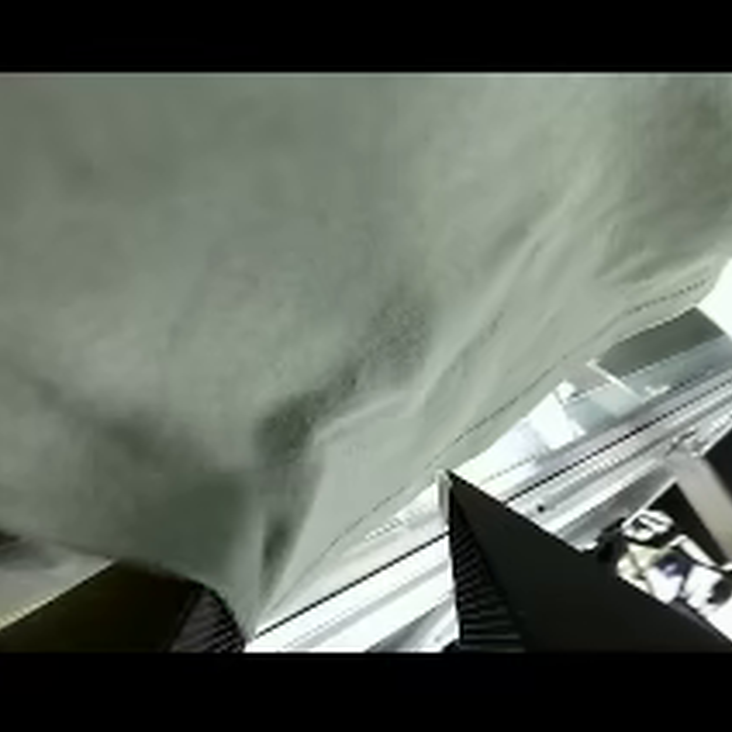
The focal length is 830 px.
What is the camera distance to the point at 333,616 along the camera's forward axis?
34.1 centimetres

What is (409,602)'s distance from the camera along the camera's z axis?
36.9 centimetres

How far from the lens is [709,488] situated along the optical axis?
0.513m

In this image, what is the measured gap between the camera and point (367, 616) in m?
0.354

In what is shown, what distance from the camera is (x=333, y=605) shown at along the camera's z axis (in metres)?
0.339

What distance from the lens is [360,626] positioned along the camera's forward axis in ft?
1.159
